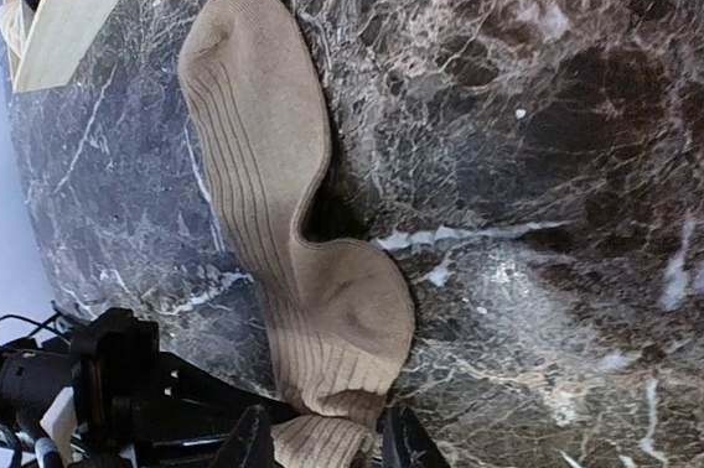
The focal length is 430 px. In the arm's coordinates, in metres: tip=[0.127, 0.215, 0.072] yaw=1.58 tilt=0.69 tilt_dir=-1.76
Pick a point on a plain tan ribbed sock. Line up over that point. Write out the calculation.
Plain tan ribbed sock: at (336, 306)
Going straight down, the gripper lands at: (448, 321)
Gap right in the image ≈ -0.045 m
Gap up in the image ≈ -0.007 m, ignoring height (the point only appears above the landing spot because of the viewpoint)
Image right, in the arm's axes = (cos(yaw), sin(yaw)) = (cos(1.58), sin(1.58)) = (-0.009, 1.000)
Image up, in the arm's axes = (-sin(yaw), cos(yaw)) = (-1.000, -0.009)
Move = gap right × image right + gap up × image up = -0.045 × (-0.009, 1.000) + (-0.007) × (-1.000, -0.009) = (0.007, -0.045) m
Goal = tip + move = (0.127, 0.215) + (0.007, -0.045) = (0.134, 0.170) m
Distance to move = √(0.007² + (-0.045)²) = 0.046 m
Lined up already (within 0.02 m)? 0.046 ≥ 0.02, so no
